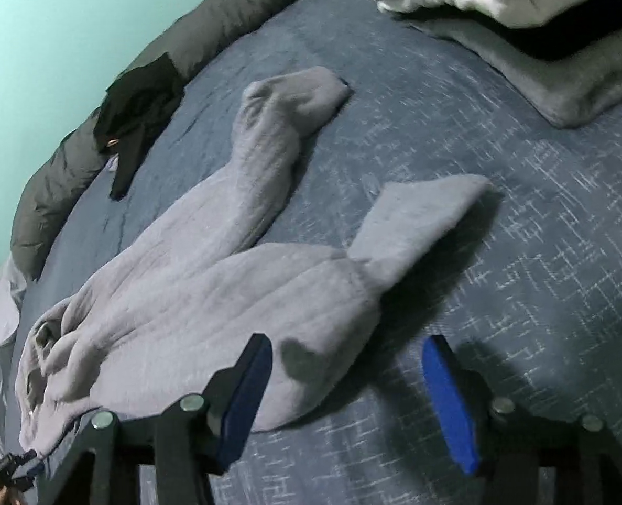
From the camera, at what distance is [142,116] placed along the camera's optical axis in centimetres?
74.6

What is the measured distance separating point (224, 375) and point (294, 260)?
0.324ft

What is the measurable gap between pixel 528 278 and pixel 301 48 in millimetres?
508

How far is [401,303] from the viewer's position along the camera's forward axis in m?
0.16

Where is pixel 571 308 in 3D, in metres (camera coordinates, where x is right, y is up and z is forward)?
(0.112, -0.024, 0.105)

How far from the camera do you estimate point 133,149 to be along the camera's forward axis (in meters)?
0.66

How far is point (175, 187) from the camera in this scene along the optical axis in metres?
0.45

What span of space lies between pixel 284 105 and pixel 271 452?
0.905ft

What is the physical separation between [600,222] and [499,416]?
115mm

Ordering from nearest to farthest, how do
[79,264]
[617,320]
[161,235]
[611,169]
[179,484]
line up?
[179,484] < [617,320] < [611,169] < [161,235] < [79,264]

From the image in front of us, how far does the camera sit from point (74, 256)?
26.75 inches

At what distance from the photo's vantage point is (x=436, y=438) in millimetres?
116

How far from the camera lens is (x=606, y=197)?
108 mm

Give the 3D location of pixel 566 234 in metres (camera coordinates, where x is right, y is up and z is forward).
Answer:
(0.121, 0.009, 0.118)

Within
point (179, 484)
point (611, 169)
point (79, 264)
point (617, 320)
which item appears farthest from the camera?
point (79, 264)

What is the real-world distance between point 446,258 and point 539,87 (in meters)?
0.12

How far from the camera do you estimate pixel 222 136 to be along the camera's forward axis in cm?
43.8

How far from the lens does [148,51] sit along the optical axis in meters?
0.81

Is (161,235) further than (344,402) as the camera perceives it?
Yes

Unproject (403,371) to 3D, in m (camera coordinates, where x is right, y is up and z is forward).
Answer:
(0.043, -0.057, 0.143)

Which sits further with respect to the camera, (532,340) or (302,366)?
(302,366)

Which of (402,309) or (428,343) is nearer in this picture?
(428,343)

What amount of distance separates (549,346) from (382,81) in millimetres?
273
